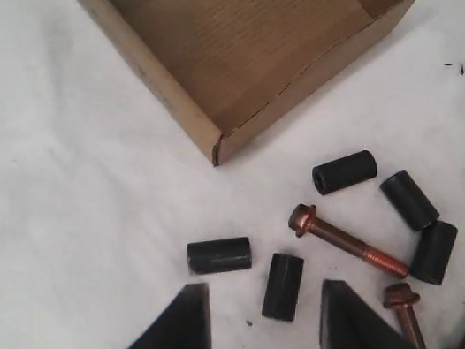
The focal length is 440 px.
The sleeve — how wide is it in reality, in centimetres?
2 centimetres
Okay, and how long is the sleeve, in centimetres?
3 centimetres
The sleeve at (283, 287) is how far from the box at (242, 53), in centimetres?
14 centimetres
